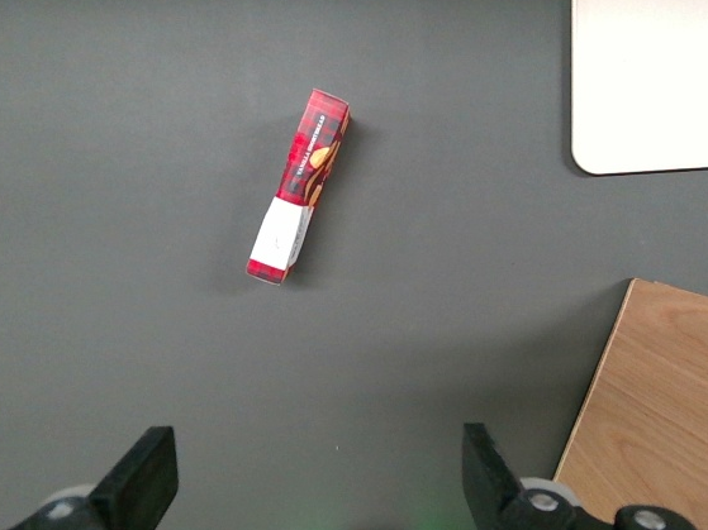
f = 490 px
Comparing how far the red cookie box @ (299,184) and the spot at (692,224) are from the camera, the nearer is the red cookie box @ (299,184).
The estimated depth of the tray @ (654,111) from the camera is 61.3 centimetres.
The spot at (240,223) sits 63.1 centimetres from the camera.
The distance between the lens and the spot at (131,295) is 64.3 centimetres.
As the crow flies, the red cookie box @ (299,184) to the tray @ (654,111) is 45.5 centimetres.
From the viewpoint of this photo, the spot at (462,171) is 62.4 centimetres away.
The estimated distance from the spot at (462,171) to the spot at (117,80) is 44.5 centimetres.
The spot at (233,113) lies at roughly 61.3 centimetres from the camera.
